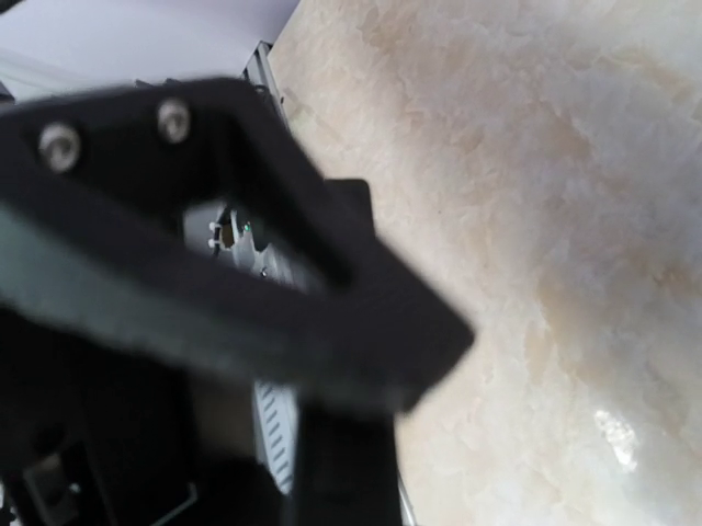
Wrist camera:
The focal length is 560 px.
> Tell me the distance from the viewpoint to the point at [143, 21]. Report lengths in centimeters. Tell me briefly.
The point at [143, 21] has a depth from the camera of 62.9 centimeters.
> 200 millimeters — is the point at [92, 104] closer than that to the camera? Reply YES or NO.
YES
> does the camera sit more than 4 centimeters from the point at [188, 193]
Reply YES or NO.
YES
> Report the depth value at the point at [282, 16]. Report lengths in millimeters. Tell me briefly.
The point at [282, 16] sits 662 millimeters from the camera.
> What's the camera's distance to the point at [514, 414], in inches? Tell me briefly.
Measured from the camera, the point at [514, 414] is 9.9 inches away.
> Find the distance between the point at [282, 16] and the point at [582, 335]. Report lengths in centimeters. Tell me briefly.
Measured in 3D, the distance from the point at [282, 16] to the point at [582, 335] is 57.7 centimeters.
